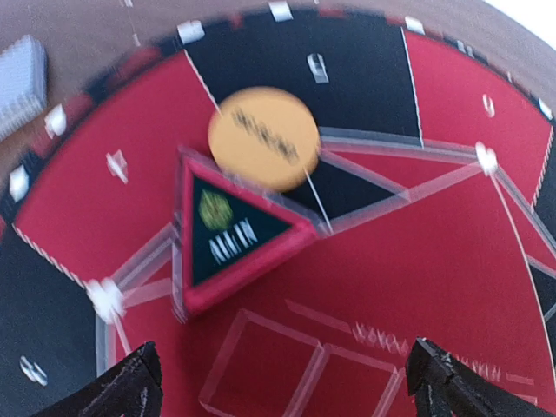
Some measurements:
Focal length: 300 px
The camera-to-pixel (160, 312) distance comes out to 10.9 cm.
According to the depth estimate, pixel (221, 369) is 10.5 cm from the camera.
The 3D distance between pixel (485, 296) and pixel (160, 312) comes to 15.3 cm.
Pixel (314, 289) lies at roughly 11.6 cm from the camera.
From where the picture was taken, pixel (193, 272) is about 11.3 cm away.
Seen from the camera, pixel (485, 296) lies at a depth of 11.9 cm.
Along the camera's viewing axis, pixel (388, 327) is 11.3 cm out.
